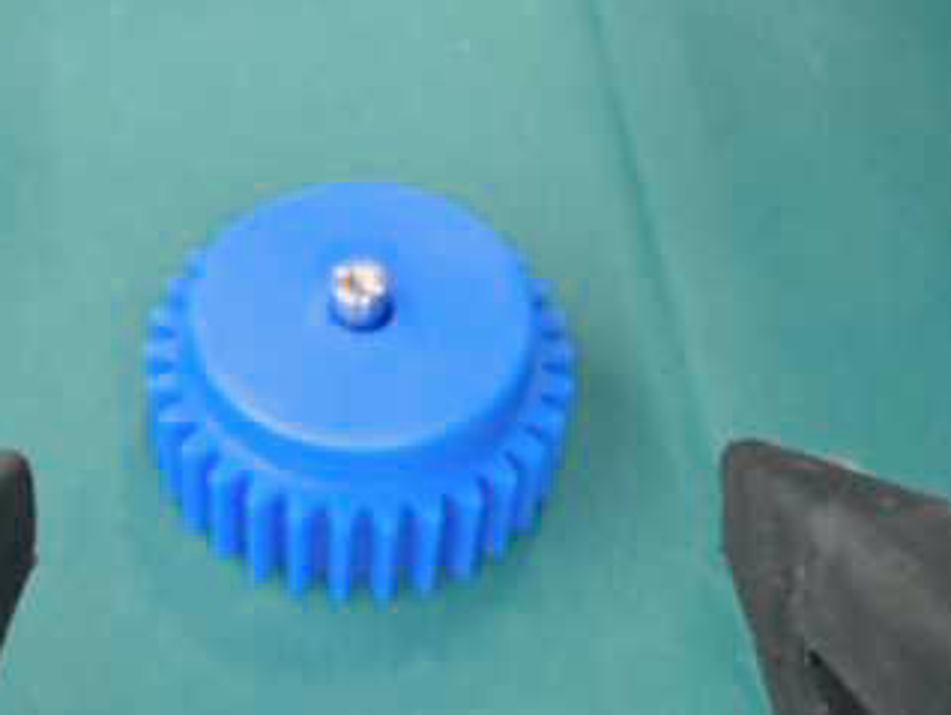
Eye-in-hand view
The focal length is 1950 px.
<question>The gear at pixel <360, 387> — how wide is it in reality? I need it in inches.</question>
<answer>3.4 in</answer>
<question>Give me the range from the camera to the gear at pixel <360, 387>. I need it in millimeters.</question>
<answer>387 mm</answer>
